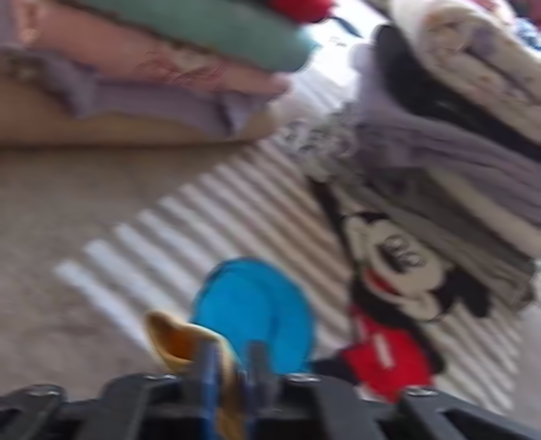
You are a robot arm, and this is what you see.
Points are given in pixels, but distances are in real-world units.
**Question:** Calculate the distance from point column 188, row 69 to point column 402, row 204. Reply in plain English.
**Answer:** Estimated: 24.1 cm.

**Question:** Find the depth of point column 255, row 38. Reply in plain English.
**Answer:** Around 33.5 cm.

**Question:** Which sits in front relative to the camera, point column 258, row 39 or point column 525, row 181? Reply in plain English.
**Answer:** That would be point column 258, row 39.

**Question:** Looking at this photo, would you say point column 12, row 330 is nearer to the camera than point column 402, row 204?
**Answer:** yes

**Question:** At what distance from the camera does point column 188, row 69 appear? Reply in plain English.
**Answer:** Estimated at 32.6 cm.

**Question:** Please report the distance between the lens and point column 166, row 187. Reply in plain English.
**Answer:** It's 34.0 cm away.

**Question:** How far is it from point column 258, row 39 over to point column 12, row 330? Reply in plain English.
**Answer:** It comes to 23.2 cm.

